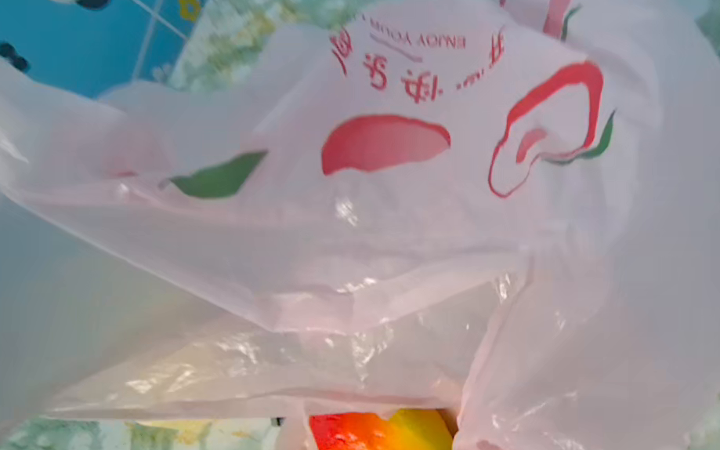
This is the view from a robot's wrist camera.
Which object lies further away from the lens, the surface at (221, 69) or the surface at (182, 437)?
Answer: surface at (221, 69)
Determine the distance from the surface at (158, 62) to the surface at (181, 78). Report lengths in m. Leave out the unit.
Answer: 0.110
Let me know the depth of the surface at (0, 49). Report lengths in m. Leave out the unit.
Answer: 0.681
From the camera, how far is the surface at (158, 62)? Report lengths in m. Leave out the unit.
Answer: 0.782
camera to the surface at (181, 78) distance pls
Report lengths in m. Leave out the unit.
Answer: 0.690
